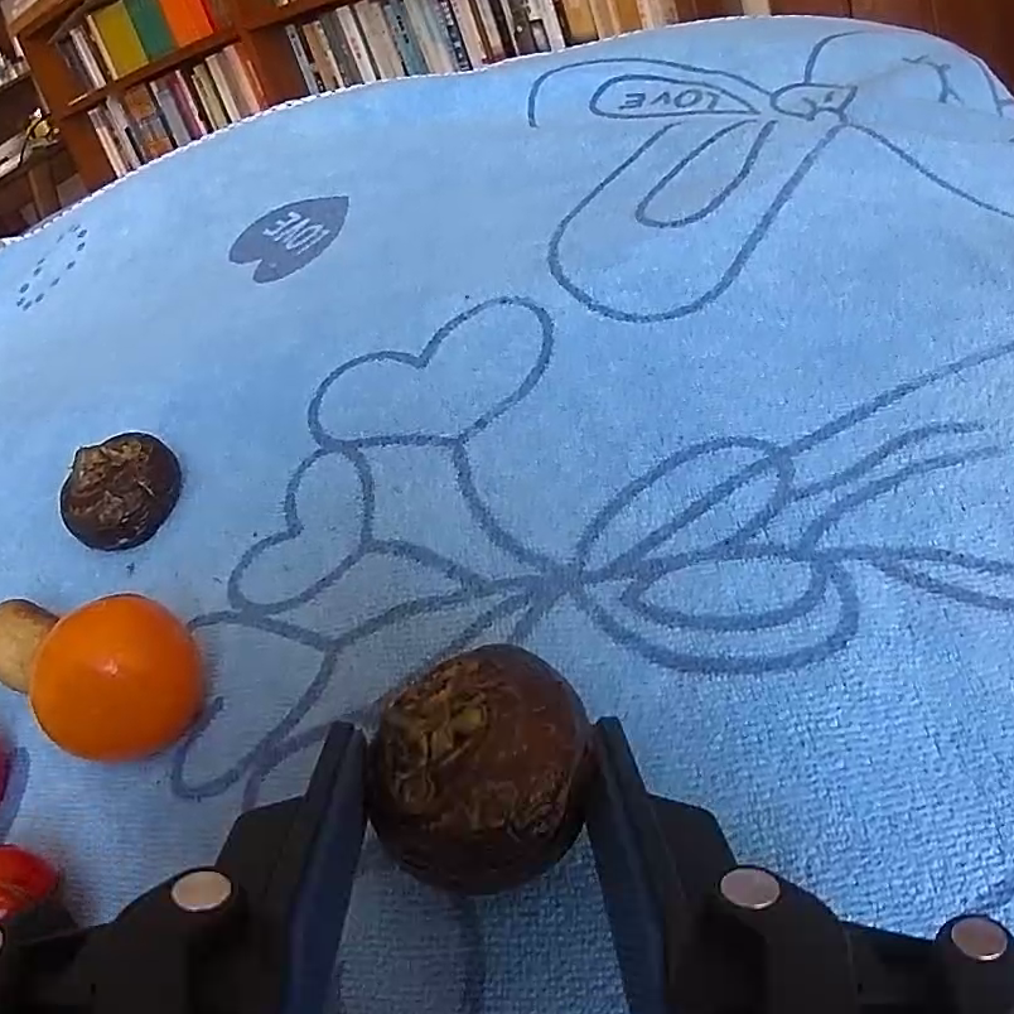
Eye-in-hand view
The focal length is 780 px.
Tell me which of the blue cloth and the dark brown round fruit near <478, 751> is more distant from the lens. blue cloth
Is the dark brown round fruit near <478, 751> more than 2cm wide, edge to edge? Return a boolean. True
